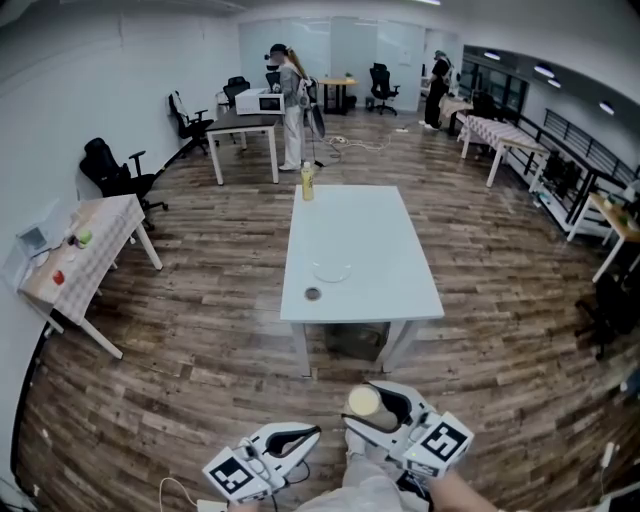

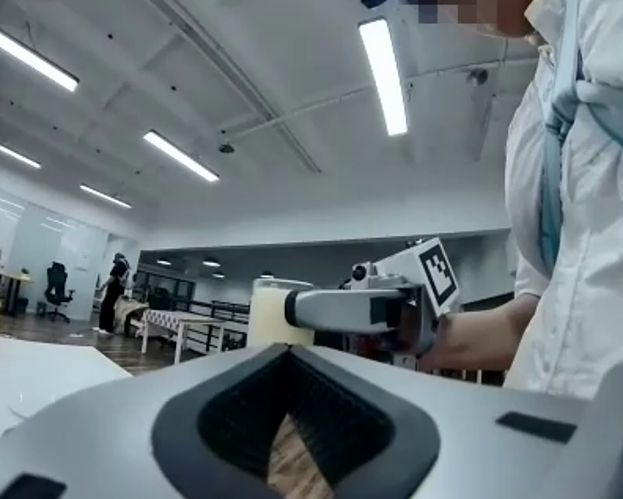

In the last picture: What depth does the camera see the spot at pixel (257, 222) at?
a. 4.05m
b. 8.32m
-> a. 4.05m
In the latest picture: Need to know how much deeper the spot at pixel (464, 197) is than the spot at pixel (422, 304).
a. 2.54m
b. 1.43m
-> a. 2.54m
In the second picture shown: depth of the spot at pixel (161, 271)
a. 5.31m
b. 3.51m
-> a. 5.31m
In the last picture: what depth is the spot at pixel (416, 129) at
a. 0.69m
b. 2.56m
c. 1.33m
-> b. 2.56m
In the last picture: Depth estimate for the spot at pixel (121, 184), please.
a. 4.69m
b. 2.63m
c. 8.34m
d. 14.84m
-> a. 4.69m
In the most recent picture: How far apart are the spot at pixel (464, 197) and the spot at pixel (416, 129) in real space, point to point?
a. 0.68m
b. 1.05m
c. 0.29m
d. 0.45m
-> b. 1.05m
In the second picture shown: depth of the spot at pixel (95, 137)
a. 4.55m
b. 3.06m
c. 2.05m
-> b. 3.06m
